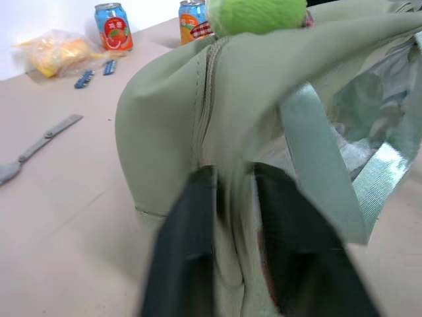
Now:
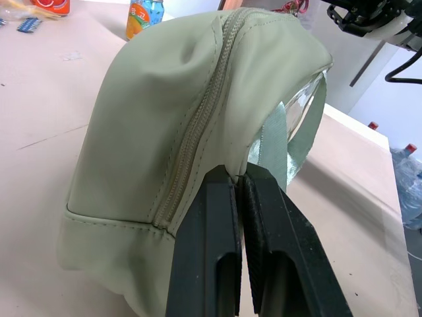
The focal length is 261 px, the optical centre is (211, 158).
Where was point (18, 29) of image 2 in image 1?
[103, 74]
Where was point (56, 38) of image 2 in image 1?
[131, 70]
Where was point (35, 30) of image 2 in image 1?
[115, 70]
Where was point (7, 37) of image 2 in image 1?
[99, 83]
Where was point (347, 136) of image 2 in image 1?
out of view
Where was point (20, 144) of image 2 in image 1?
hidden
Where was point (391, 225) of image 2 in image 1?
out of view
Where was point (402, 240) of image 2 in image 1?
out of view
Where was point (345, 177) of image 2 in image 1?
out of view
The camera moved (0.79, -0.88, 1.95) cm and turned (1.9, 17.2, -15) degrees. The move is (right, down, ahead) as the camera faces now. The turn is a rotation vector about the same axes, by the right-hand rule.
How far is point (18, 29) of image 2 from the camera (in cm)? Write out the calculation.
Same point in image 1: (103, 74)
Lens distortion: too large to triangulate
Depth by eye ≈ 37.9 cm
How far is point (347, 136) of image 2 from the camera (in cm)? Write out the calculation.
Same point in image 1: out of view, so can't triangulate
Depth by eye ≈ 56.3 cm
